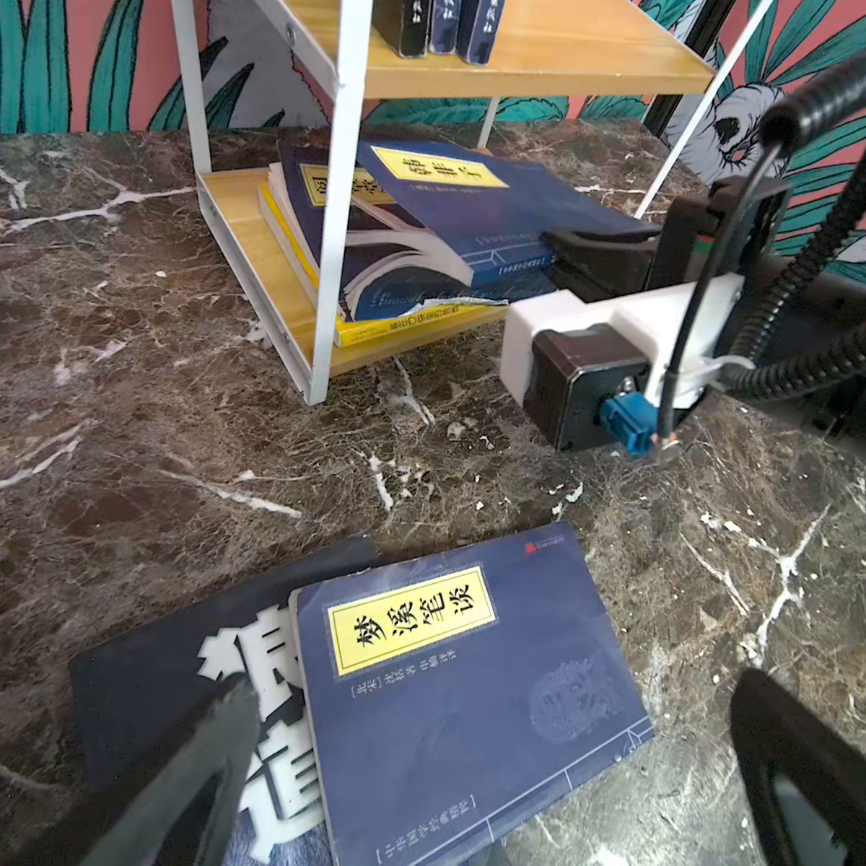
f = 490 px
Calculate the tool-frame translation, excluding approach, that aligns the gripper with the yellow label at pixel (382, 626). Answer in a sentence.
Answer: Move the gripper 2 in to the left and 5 in down.
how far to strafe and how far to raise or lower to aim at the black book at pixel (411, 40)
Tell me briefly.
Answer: Adjust 1 in to the left and 5 in up.
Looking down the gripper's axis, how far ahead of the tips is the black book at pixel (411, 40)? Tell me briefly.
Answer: 7 in in the pointing direction.
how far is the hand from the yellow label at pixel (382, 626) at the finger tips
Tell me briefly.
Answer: Approximately 7 in.
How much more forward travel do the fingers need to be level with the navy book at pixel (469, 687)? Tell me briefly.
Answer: About 4 in along the axis.
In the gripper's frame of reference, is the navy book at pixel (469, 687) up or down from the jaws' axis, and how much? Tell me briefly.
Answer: It's 6 in down in the gripper's frame.
